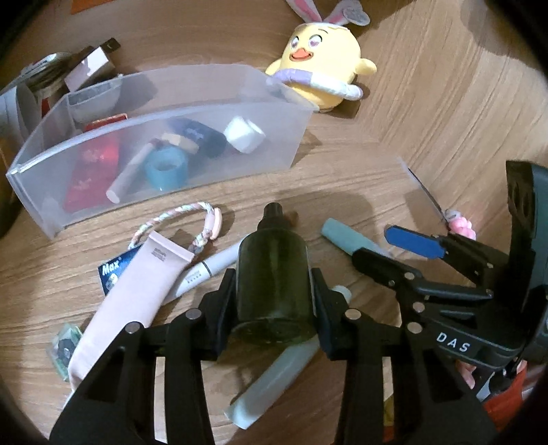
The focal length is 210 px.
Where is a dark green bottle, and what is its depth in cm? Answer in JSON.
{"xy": [274, 306], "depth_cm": 7.8}
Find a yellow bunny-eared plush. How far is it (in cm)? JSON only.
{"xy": [326, 48], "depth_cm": 23.9}
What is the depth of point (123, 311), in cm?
8.2
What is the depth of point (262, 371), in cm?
9.9
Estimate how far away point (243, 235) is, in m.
0.155
